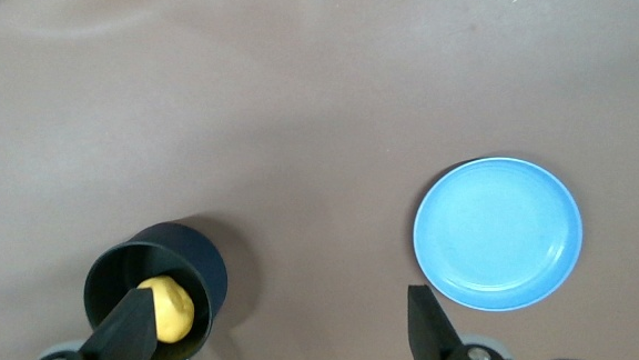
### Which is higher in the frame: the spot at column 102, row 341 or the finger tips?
the finger tips

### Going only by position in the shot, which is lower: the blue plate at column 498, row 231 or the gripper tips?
the gripper tips

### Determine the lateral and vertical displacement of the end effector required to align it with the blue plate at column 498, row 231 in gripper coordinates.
right 250 mm; down 102 mm

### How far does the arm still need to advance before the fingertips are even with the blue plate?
359 mm

